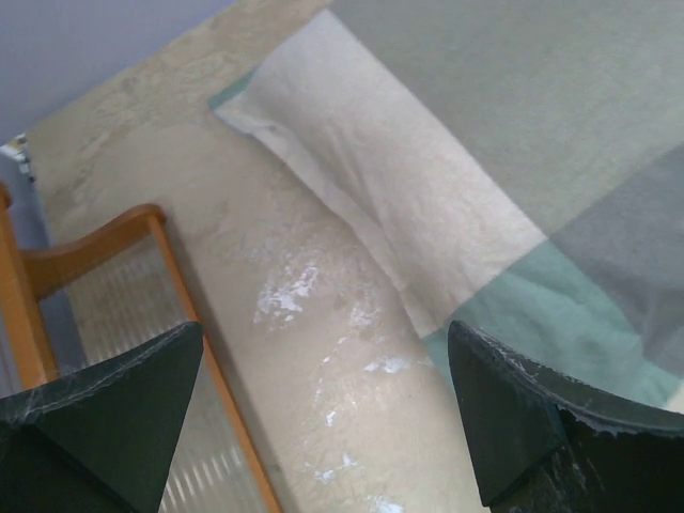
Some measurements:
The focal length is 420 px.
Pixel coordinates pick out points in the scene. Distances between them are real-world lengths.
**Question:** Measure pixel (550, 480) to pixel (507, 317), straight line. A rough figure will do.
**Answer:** Roughly 18 cm in a straight line.

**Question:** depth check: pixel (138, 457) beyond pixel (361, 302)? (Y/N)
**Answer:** N

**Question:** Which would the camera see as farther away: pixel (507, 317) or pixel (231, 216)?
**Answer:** That's pixel (231, 216).

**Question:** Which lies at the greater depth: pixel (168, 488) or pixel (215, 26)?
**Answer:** Pixel (215, 26), by depth.

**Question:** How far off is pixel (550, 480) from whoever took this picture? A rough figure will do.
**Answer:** Estimated at 8 cm.

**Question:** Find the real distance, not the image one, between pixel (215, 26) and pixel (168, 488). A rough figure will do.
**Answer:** Just about 50 cm.

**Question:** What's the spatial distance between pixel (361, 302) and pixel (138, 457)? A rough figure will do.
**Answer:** ~29 cm

